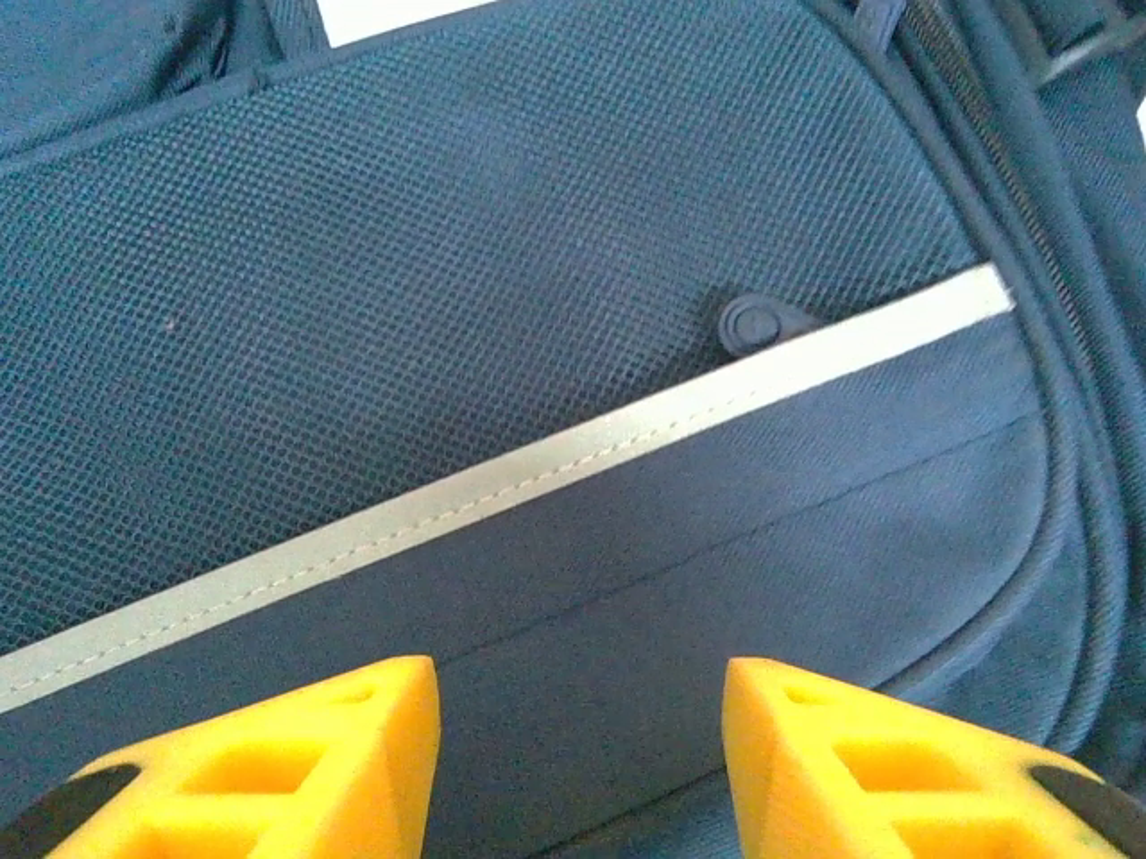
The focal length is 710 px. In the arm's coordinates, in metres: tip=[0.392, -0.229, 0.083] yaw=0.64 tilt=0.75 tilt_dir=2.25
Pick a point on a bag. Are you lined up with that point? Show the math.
Bag: at (575, 349)
Going straight down, the gripper lands at: (584, 680)
Gap right in the picture ≈ -0.002 m
Gap up in the picture ≈ 0.060 m
Picture right, in the arm's axes = (cos(yaw), sin(yaw)) = (cos(0.64), sin(0.64)) = (0.802, 0.597)
Picture up, in the arm's axes = (-sin(yaw), cos(yaw)) = (-0.597, 0.802)
Move = gap right × picture right + gap up × picture up = -0.002 × (0.802, 0.597) + 0.060 × (-0.597, 0.802) = (-0.037, 0.047) m
Target = tip + move = (0.392, -0.229) + (-0.037, 0.047) = (0.355, -0.182) m
Length of the move = √((-0.037)² + 0.047²) = 0.060 m
Lined up (within 0.02 m)? 0.060 ≥ 0.02, so no
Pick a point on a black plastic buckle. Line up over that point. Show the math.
Black plastic buckle: at (1051, 63)
Going straight down, the gripper lands at: (584, 680)
Gap right in the picture ≈ 0.106 m
Gap up in the picture ≈ 0.132 m
Picture right, in the arm's axes = (cos(yaw), sin(yaw)) = (cos(0.64), sin(0.64)) = (0.802, 0.597)
Picture up, in the arm's axes = (-sin(yaw), cos(yaw)) = (-0.597, 0.802)
Move = gap right × picture right + gap up × picture up = 0.106 × (0.802, 0.597) + 0.132 × (-0.597, 0.802) = (0.006, 0.169) m
Target = tip + move = (0.392, -0.229) + (0.006, 0.169) = (0.398, -0.060) m
Length of the move = √(0.006² + 0.169²) = 0.169 m
Lined up before the move (within 0.02 m)? 0.169 ≥ 0.02, so no
